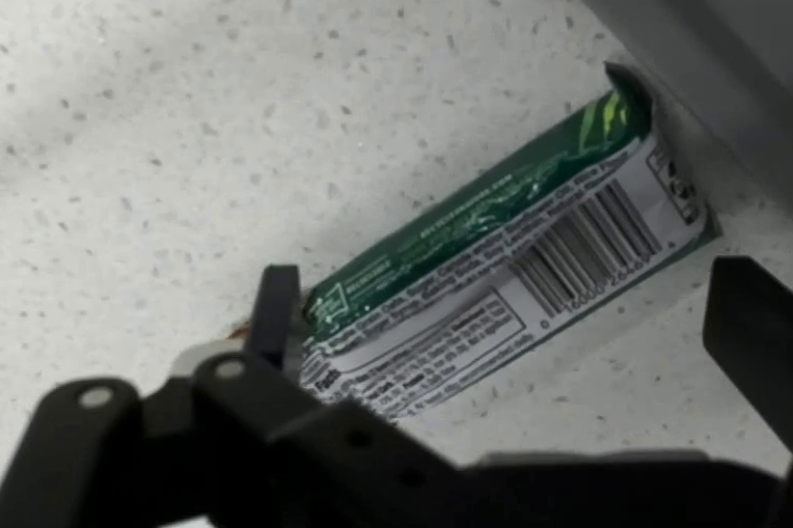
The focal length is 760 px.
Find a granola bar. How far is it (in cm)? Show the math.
Location: (490, 266)
Edges: (449, 196), (545, 340)
Size in pixels = √((545 - 449)² + (340 - 196)²) = 173 px
True size ≈ 4.4 cm
Distance = focal length × true size / size in pixels = 760 × 4.4 / 173 = 19.3 cm
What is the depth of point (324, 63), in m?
0.181
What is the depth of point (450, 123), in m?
0.188
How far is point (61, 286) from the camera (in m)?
0.204
